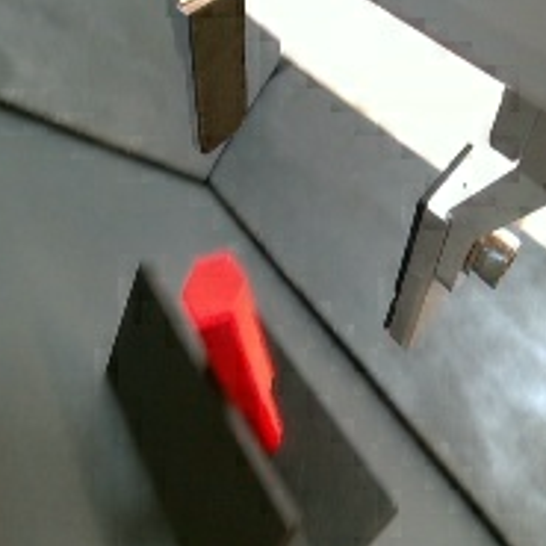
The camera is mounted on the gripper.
Find the depth of the point at (482, 453). Report lengths in inches.
=> The point at (482, 453) sits about 13.2 in away.
Depth estimate for the point at (72, 535), please. Report lengths in inches.
=> I'd say 6.2 in.
How far does the point at (408, 302) lie from the point of view of this shot? Report lengths in inches.
=> 4.8 in from the camera.
Depth to the point at (13, 42), please. Report lengths in inches.
=> Estimated at 16.2 in.
Range to the point at (355, 98)? Report lengths in inches.
=> Somewhere near 25.8 in.
